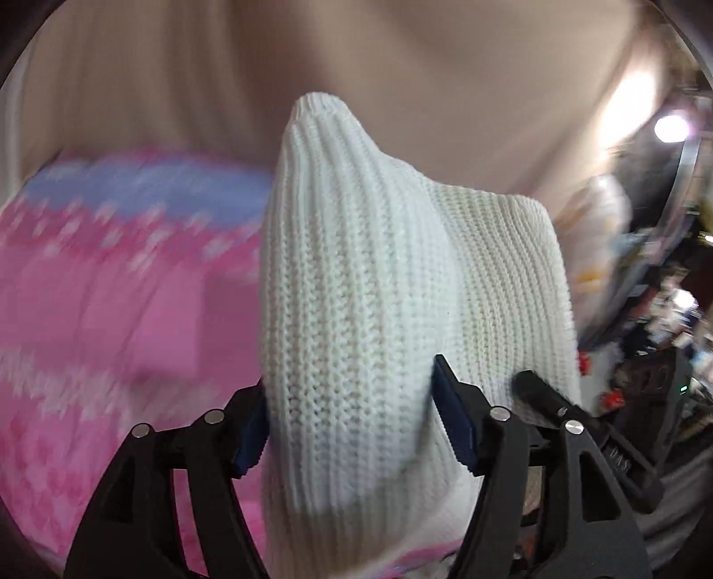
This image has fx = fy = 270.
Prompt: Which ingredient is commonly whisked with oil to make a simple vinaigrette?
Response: Vinegar

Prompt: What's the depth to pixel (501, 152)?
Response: 53.0 centimetres.

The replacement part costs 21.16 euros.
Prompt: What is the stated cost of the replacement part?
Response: 21.16 euros

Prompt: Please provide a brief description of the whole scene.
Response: A black two-fingered gripper is holding up a white ribbed knit garment. Behind it on the left is a pink and blue patterned cloth, with beige fabric above it. The right side of the background is blurred and contains a bright light and assorted clutter.

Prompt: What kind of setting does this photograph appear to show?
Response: A cluttered indoor room

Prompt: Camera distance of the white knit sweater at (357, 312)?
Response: 9.4 centimetres.

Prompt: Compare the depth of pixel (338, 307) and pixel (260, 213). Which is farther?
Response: Pixel (260, 213).

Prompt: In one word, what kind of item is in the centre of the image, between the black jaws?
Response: Sweater

